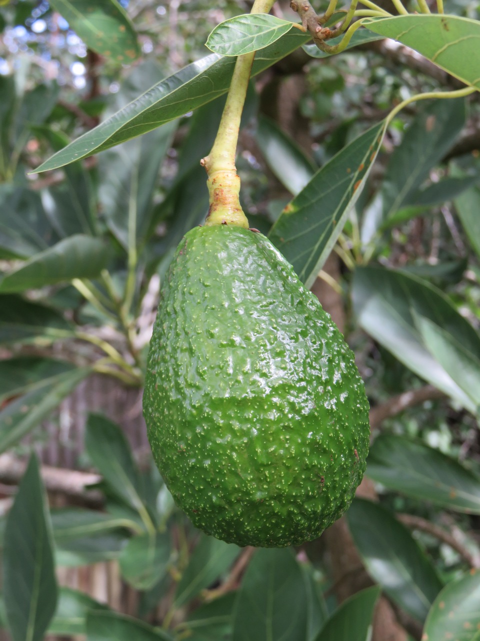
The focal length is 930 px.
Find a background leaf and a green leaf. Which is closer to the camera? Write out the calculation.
Background leaf: pixel (325, 206), depth: about 36.0 cm
Green leaf: pixel (169, 100), depth: about 29.8 cm
Compare the depths: 29.8 < 36.0
Closer to the camera: green leaf
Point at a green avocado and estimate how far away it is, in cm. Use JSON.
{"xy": [251, 394], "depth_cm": 28.9}
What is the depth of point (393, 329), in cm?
53.8
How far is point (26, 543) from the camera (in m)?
0.526
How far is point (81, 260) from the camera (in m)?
0.500
